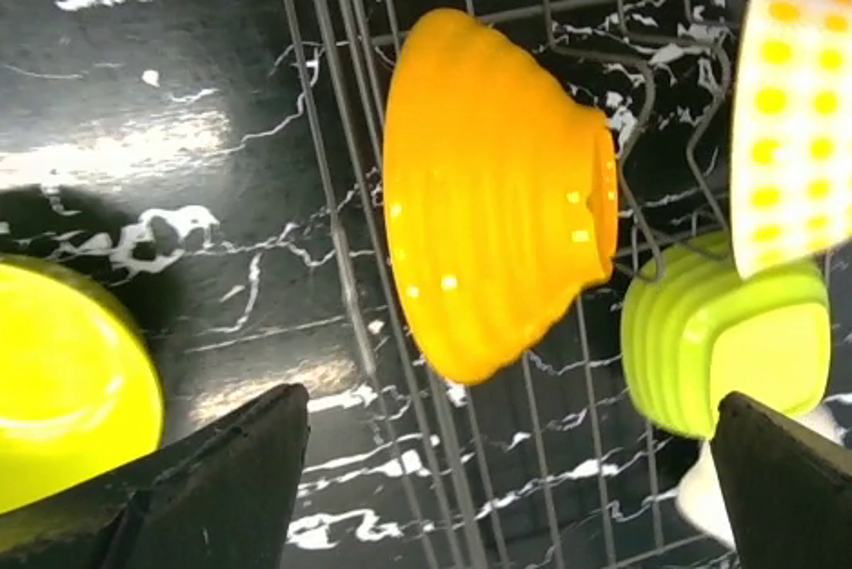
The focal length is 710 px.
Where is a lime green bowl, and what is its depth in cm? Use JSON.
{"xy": [707, 333], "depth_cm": 30.6}
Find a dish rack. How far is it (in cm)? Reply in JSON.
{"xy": [536, 488], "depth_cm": 39.9}
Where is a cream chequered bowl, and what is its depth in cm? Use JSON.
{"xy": [827, 99], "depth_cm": 22.8}
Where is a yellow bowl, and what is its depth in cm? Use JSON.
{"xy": [44, 399], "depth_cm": 29.3}
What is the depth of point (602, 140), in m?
0.23
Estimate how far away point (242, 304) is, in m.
0.31
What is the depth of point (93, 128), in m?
0.27
